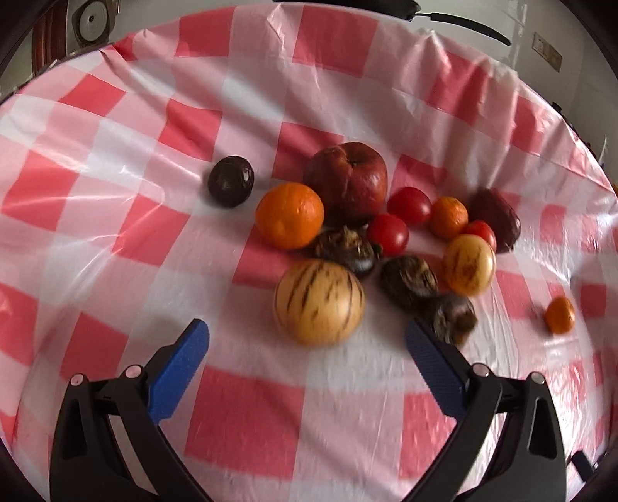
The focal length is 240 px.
camera-nearest of the apple and the striped yellow melon:
striped yellow melon
the striped yellow melon_width (centimeters):
4.3
camera depth of the checked tablecloth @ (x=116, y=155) (centimeters):
13.0
